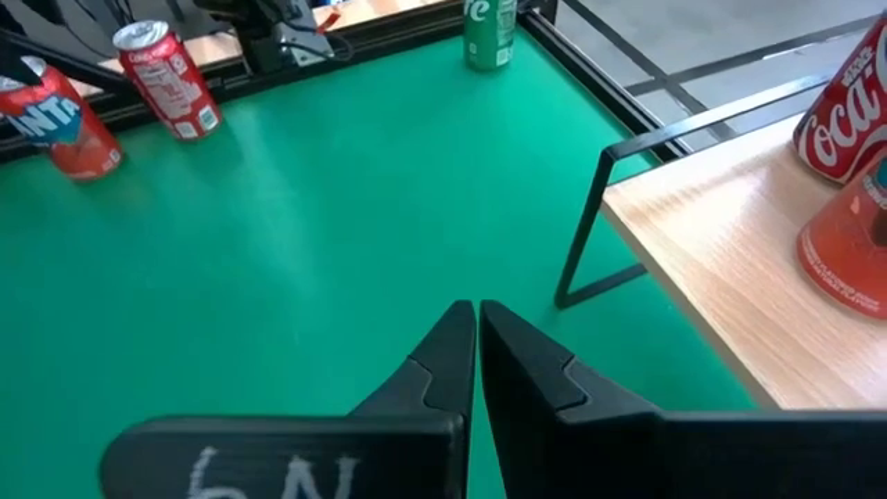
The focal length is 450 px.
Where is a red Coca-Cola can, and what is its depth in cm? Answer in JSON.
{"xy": [158, 64], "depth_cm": 46.0}
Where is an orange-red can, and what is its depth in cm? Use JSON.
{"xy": [841, 240], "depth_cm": 21.2}
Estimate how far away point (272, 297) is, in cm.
41.4
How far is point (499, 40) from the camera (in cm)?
56.0
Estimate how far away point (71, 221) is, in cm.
47.9
